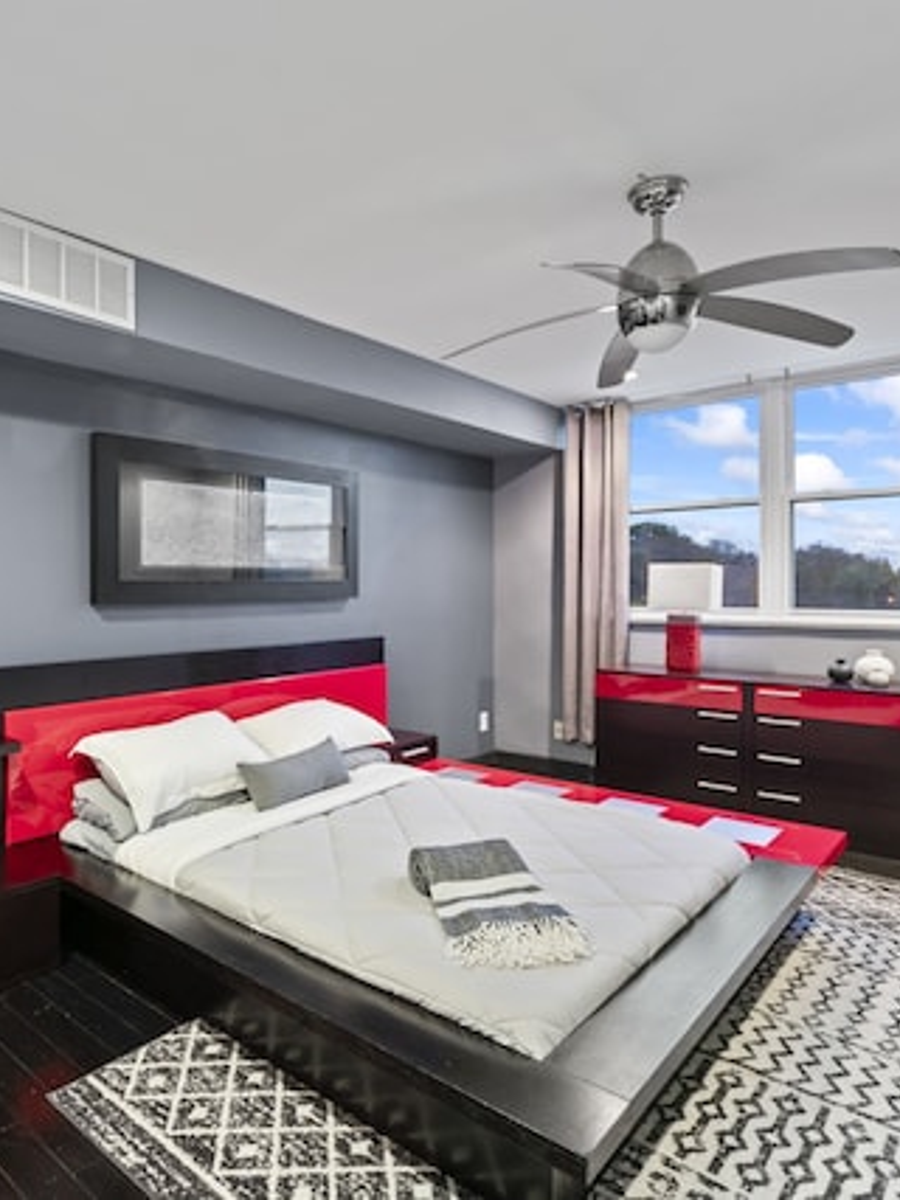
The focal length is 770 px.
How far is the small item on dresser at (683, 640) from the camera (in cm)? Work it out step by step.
Opposite edges: (683, 613), (683, 674)
Physical size ~ 36.1 cm
Apparent size = 674 - 613 = 61 px
Distance = focal length * physical size / apparent size = 770 * 36.1 / 61 = 455.7 cm
